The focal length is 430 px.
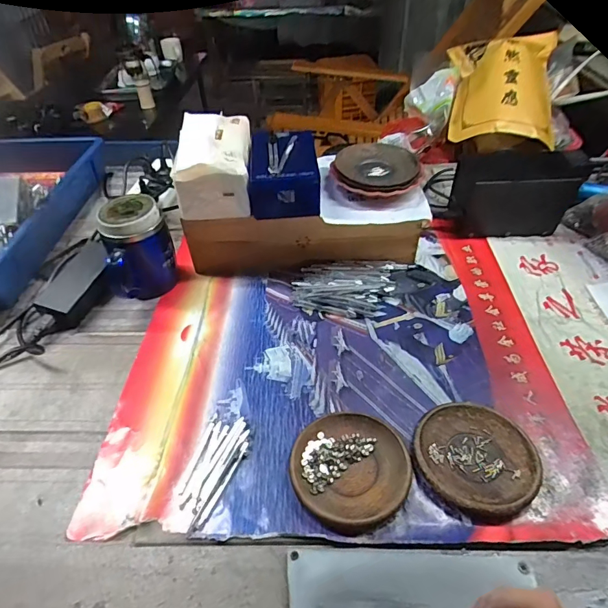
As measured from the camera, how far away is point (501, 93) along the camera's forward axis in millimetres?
785

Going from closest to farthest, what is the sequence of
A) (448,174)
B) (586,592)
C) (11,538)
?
1. (586,592)
2. (11,538)
3. (448,174)

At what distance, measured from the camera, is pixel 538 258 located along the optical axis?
25.39 inches

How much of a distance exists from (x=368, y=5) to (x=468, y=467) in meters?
2.36

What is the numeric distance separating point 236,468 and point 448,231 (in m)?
0.50

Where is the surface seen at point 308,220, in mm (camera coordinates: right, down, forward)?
(6, -115, 596)

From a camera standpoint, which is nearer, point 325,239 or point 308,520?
point 308,520

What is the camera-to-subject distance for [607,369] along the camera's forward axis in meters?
0.51

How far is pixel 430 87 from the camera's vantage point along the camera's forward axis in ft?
2.70

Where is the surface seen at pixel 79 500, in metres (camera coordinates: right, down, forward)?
(-0.218, 0.191, 0.418)

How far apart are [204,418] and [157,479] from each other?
0.08 meters

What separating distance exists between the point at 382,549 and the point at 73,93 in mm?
2523

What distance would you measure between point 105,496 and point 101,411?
10.3 centimetres

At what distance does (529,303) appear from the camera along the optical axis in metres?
0.58

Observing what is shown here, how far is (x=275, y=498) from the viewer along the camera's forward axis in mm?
412

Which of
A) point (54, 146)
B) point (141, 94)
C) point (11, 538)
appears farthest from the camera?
point (141, 94)

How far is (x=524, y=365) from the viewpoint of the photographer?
0.51 meters

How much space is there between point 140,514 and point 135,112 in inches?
53.49

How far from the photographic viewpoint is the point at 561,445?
1.431 ft

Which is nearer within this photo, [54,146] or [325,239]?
[325,239]

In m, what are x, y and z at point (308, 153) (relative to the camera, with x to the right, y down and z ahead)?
(0.006, -0.205, 0.585)

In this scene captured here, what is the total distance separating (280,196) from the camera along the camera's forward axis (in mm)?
557

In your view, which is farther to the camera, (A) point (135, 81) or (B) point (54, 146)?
(A) point (135, 81)
